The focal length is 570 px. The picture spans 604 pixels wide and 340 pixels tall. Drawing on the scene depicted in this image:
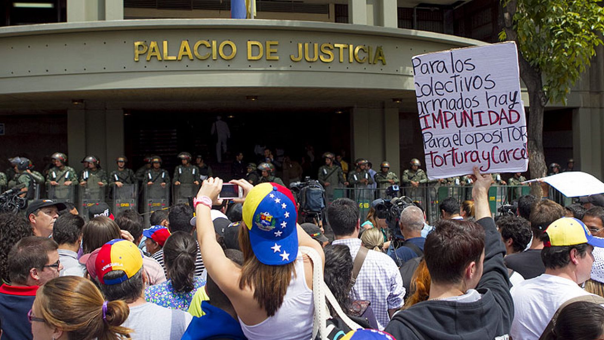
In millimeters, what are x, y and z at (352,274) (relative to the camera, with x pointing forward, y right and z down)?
(4266, 380, 782)

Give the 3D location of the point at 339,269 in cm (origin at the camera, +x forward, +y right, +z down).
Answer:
(325, 22, 57)

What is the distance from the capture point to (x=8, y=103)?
17.2 m

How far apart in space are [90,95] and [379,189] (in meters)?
8.20

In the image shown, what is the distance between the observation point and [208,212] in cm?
272

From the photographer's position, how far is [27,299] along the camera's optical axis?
333 cm

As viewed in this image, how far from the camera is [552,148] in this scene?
22766 mm

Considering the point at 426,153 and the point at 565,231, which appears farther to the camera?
the point at 426,153

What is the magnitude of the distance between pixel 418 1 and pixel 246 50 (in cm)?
1118

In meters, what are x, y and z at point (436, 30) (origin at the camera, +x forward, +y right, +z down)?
(24.36, 5.77, -5.95)

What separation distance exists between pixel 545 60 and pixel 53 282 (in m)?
13.7

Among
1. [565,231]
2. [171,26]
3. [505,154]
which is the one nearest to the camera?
[565,231]

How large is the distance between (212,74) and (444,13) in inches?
545

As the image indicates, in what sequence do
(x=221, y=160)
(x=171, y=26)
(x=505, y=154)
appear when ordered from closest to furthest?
(x=505, y=154), (x=171, y=26), (x=221, y=160)

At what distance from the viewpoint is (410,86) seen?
612 inches

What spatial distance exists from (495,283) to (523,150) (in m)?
1.74

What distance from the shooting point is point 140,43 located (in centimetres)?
1405

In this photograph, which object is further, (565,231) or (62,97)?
(62,97)

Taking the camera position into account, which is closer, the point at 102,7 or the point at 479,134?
the point at 479,134

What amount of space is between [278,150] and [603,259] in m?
18.2

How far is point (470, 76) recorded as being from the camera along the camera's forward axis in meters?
4.45

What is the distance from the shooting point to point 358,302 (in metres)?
3.29

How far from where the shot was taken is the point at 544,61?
13875 millimetres
